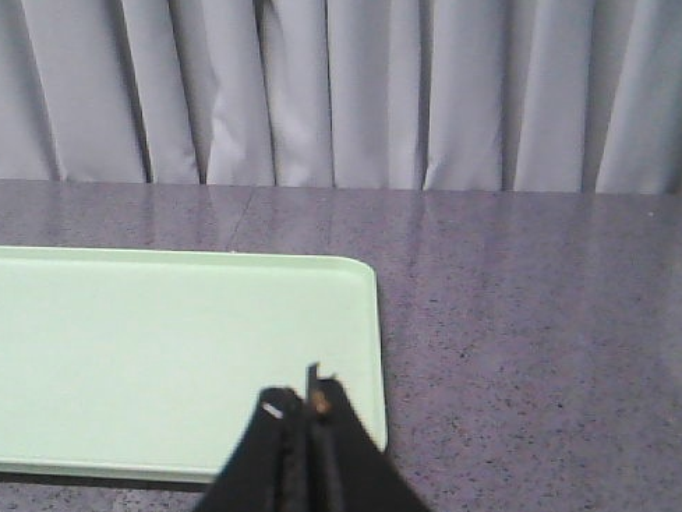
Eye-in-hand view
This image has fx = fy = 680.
(1) Estimate the left/right move needed to align the gripper with the green tray @ (7,359). Measure in mm. Reply in plain English.
Solution: It's 186 mm to the left.
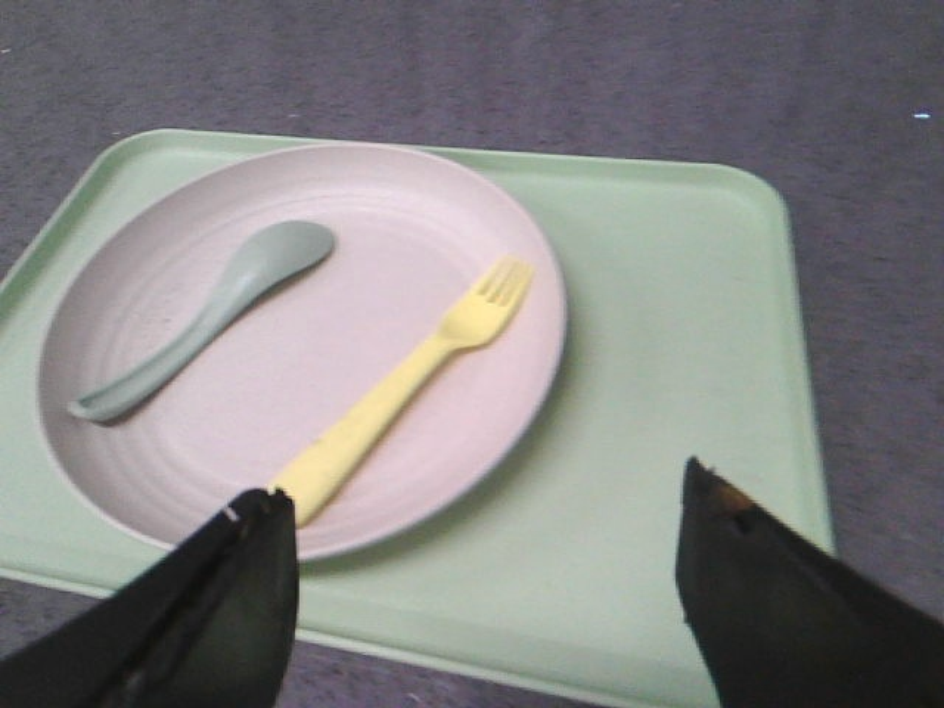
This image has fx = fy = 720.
(2) Estimate the left/right move needed to align the gripper with the grey-green spoon @ (283,250). Measure in mm. Reply in plain English.
Solution: It's 96 mm to the left.
